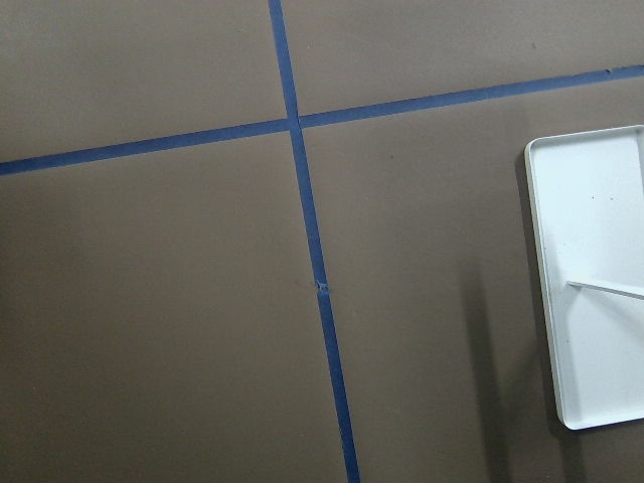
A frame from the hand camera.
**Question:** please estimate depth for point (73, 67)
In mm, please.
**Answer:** About 372 mm.

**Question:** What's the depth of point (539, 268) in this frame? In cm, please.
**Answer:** About 38.8 cm.

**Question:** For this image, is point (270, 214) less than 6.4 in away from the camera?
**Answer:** No.

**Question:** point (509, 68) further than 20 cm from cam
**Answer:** Yes.

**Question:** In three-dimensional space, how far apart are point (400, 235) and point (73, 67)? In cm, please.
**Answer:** About 29.5 cm.

